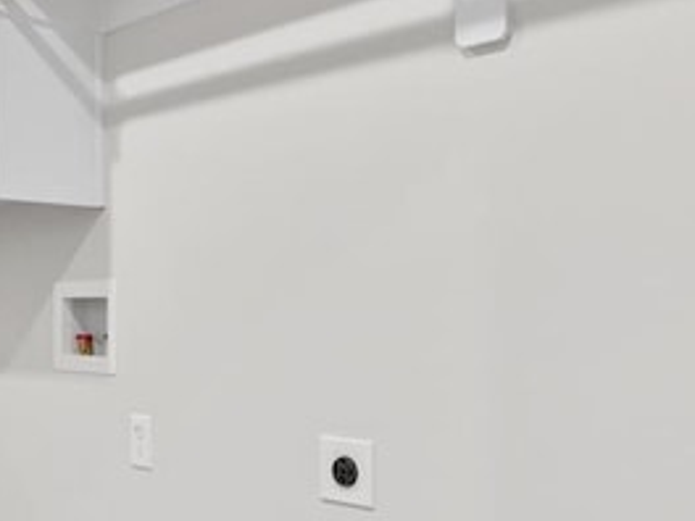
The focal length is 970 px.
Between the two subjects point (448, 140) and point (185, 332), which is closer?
point (448, 140)

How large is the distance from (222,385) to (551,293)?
0.74 m

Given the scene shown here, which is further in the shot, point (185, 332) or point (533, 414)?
point (185, 332)

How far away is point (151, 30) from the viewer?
2.21 metres

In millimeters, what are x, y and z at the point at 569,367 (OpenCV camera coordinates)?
(328, 165, 1553)

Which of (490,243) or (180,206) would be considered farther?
(180,206)

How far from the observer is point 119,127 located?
2.26 metres

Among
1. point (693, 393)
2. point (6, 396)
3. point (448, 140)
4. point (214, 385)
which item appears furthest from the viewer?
point (6, 396)

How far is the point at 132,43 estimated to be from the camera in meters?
2.25

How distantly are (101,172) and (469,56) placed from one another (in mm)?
973

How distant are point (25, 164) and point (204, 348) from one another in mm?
585

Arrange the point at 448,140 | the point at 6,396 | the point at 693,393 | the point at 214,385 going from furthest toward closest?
the point at 6,396 → the point at 214,385 → the point at 448,140 → the point at 693,393

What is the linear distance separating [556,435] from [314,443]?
0.49 metres

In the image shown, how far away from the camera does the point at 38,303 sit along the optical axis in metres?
2.44

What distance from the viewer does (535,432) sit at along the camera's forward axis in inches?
62.2

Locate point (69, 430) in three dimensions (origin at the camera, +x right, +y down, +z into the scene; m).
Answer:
(-0.69, 0.43, 2.34)

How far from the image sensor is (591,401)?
153 centimetres

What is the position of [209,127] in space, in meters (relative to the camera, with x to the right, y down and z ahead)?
(-0.30, -0.28, 2.07)

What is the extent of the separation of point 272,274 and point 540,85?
2.03 feet

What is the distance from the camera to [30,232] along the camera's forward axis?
8.10ft

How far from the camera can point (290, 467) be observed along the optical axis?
189 cm

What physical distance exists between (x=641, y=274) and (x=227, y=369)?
85 cm

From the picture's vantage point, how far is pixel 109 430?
2.24m
